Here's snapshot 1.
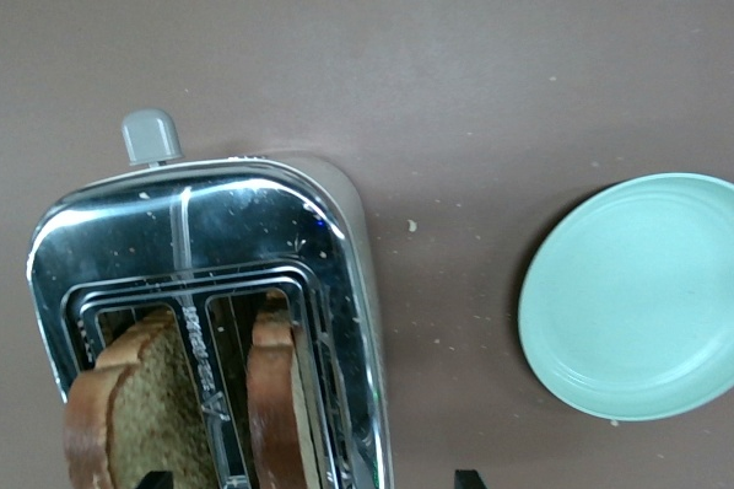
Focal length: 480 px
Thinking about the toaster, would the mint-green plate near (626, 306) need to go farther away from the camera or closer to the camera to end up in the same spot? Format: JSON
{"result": "closer"}
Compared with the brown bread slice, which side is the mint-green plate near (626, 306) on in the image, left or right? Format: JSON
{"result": "right"}
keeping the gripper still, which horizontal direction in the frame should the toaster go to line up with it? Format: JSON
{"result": "right"}
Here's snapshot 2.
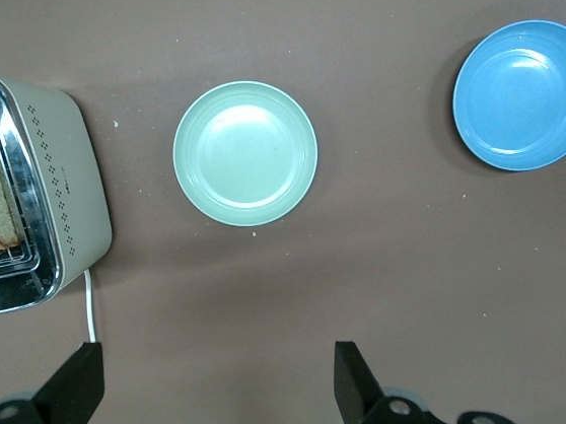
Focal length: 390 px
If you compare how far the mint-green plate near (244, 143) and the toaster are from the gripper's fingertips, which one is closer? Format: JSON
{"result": "toaster"}
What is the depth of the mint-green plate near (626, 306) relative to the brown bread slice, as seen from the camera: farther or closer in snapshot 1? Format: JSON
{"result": "farther"}
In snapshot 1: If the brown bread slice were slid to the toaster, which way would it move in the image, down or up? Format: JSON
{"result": "up"}
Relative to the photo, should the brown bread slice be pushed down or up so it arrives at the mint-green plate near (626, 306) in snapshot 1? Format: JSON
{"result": "up"}
